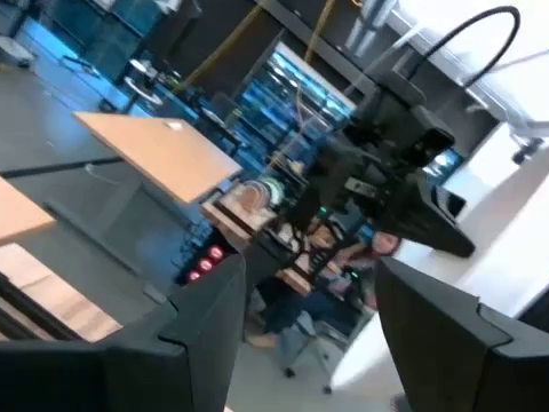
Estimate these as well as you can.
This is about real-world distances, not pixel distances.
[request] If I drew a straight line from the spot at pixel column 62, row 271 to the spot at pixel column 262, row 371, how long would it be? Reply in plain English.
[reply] I'd say 1.34 m.
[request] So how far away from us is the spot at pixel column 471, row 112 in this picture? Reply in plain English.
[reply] I'd say 4.44 m.
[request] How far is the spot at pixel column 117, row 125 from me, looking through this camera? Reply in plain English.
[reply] I'd say 2.15 m.
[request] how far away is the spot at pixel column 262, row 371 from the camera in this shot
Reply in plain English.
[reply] 2.37 m.
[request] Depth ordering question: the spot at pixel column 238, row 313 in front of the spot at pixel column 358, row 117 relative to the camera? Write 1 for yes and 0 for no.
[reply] 1
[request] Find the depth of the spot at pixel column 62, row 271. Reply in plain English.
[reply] I'd say 1.92 m.
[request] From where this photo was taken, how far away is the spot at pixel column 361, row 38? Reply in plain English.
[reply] Roughly 3.94 m.
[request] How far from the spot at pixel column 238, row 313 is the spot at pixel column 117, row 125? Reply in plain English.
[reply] 2.31 m
